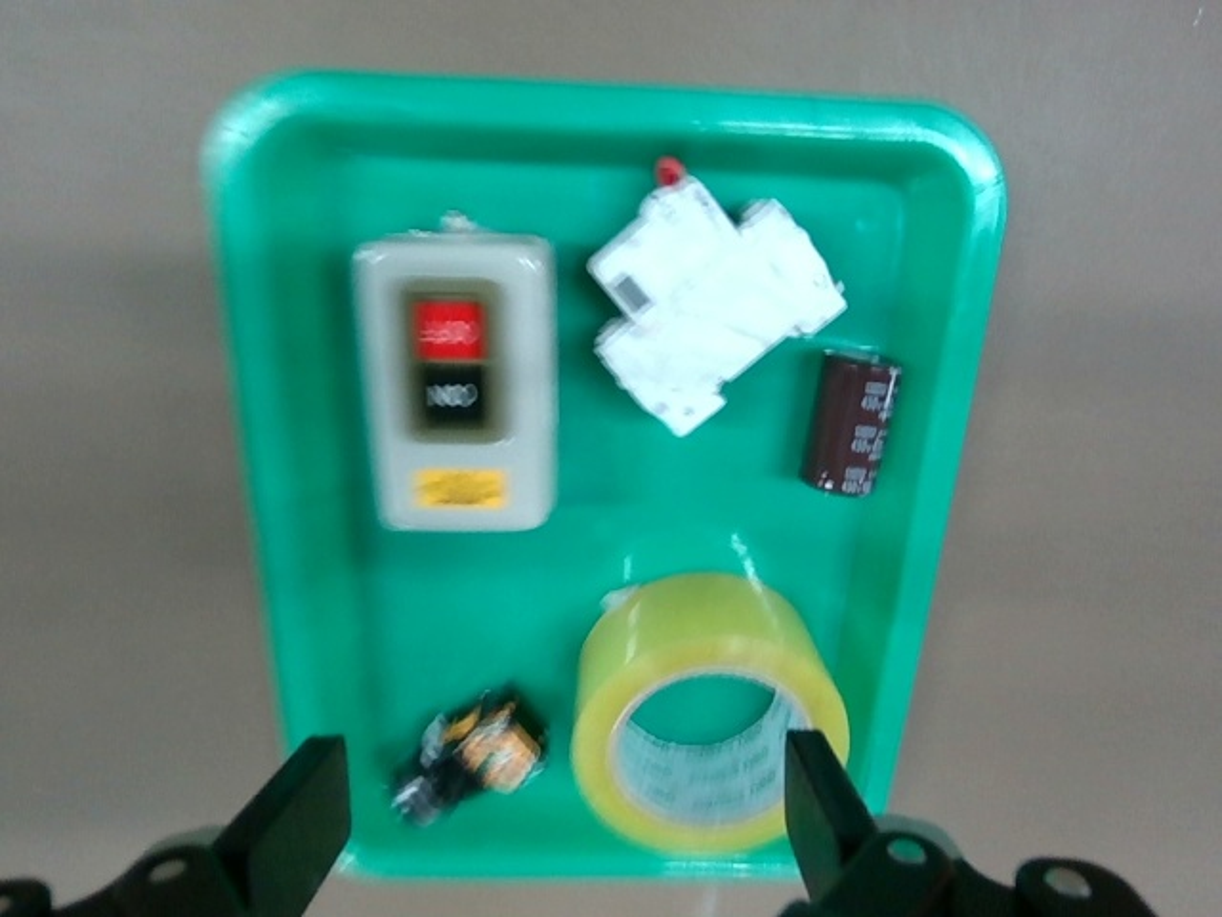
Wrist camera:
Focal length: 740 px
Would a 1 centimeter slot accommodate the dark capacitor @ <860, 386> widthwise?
nope

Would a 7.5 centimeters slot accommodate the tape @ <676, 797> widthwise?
nope

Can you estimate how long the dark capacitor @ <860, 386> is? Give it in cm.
That's around 5.1 centimeters.

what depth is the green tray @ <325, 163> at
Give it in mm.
Maybe 254 millimeters.

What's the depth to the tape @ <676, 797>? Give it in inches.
The camera is 12.7 inches from the tape @ <676, 797>.

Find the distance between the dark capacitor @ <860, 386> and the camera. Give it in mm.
Maybe 267 millimeters.

